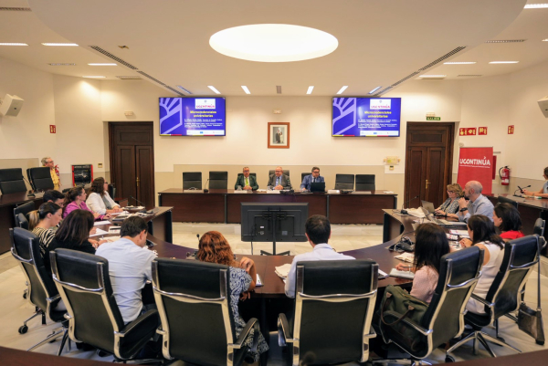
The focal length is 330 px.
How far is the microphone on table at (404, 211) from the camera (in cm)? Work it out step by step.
Endpoints: (416, 195), (404, 214)
Actual size: about 30.0 cm
Apparent size = sqrt((416 - 404)^2 + (214 - 195)^2) = 22 px
Depth = focal length * actual size / apparent size = 330 * 30.0 / 22 = 450.0 cm
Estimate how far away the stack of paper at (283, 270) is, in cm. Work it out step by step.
Endpoints: (275, 268), (290, 268)
Actual size: about 11.7 cm
Apparent size = 290 - 275 = 15 px
Depth = focal length * actual size / apparent size = 330 * 11.7 / 15 = 257.4 cm
